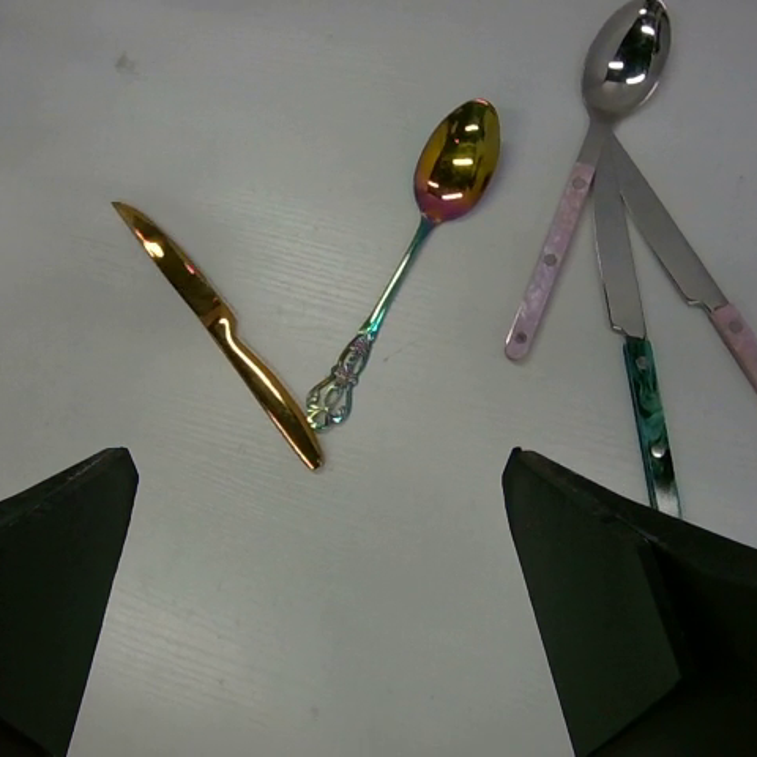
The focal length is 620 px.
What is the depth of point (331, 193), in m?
0.38
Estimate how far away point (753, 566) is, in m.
0.08
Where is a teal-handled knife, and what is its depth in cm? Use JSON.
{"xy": [615, 261], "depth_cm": 33.6}
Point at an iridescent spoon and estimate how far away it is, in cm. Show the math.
Location: (458, 161)
Edge pixels: (324, 429), (487, 103)
Apparent size = sqrt((487 - 324)^2 + (429 - 103)^2) = 364 px
True size ≈ 19.9 cm
Depth = focal length * true size / apparent size = 620 * 19.9 / 364 = 33.9 cm
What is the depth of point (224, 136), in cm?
39.5
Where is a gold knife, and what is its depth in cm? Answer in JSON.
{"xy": [164, 251], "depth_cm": 38.4}
